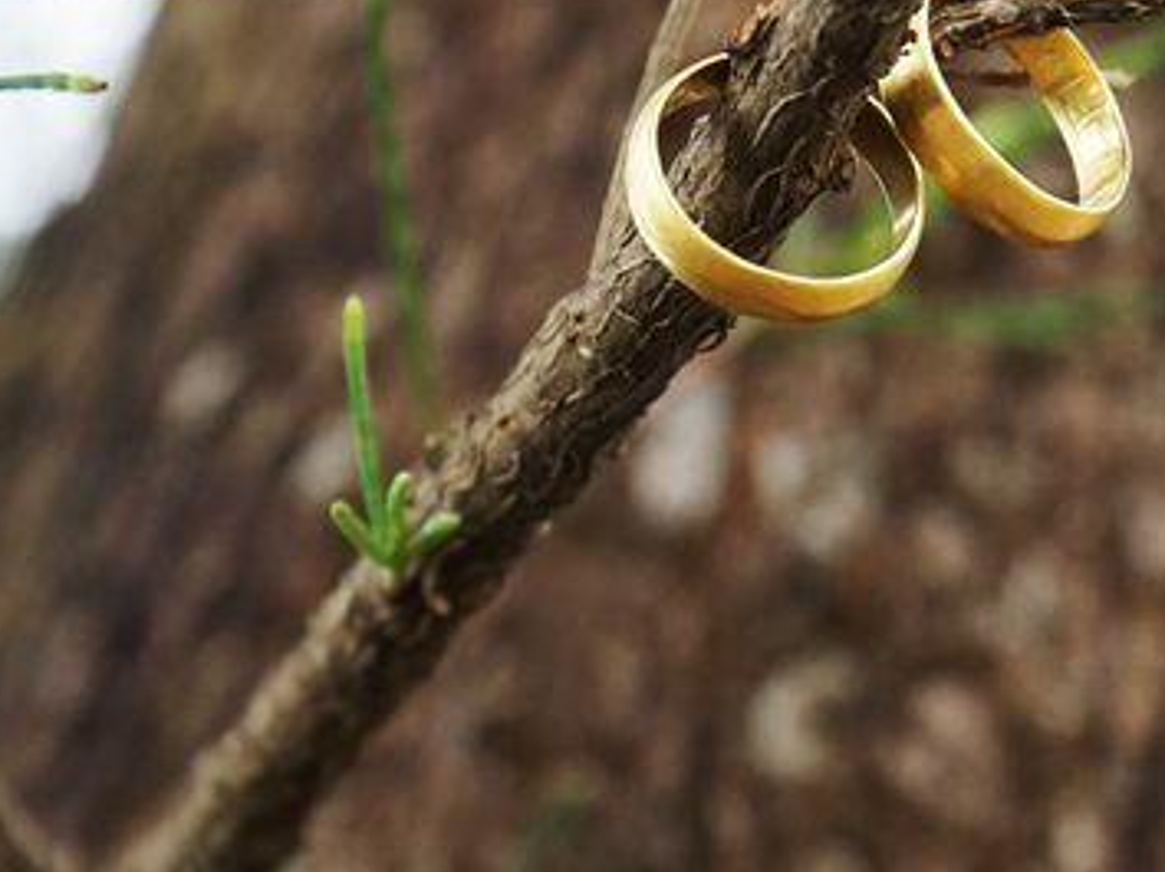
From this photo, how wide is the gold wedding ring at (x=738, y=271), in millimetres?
Roughly 20 mm
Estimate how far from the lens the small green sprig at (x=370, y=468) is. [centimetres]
Roughly 22.1 cm
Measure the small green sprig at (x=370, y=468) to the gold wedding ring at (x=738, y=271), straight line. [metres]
Roughly 0.034 m
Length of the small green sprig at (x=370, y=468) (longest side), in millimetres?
Roughly 20 mm
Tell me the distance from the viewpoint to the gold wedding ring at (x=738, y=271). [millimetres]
Roughly 205 mm
